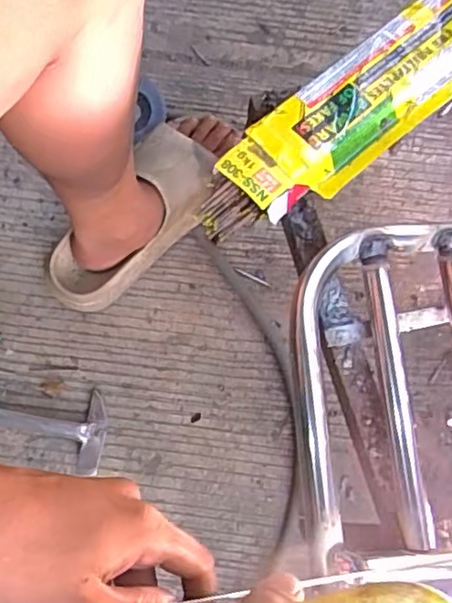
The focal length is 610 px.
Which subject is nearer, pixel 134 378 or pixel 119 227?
pixel 119 227

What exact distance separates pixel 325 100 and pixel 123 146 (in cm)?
16.2

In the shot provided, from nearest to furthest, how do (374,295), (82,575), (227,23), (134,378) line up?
(82,575)
(374,295)
(134,378)
(227,23)

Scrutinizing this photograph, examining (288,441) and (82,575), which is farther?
(288,441)

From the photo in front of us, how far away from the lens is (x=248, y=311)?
2.462ft

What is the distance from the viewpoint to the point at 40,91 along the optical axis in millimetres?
360

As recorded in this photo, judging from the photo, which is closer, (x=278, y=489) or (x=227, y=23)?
(x=278, y=489)

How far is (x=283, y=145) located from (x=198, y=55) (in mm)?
476

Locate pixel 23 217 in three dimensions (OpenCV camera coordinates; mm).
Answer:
(-258, -105, 768)

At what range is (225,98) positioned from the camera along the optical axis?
2.771 ft

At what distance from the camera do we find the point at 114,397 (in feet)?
2.319

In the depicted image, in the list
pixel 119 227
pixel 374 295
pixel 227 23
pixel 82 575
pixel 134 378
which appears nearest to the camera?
pixel 82 575

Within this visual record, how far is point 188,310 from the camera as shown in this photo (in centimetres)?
74.5

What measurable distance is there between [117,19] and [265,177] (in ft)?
0.496

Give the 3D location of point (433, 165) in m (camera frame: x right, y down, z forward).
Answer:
(0.272, -0.178, 0.831)

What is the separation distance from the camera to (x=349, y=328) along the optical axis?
443 mm

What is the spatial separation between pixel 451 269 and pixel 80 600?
0.331 m

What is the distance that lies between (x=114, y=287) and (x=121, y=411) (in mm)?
146

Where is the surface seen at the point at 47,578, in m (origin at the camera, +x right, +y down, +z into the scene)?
(-0.076, 0.119, 0.256)

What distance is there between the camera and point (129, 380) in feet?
2.345

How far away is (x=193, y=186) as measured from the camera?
69.3 cm

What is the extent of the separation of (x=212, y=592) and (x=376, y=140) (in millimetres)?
339

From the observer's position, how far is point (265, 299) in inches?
29.73
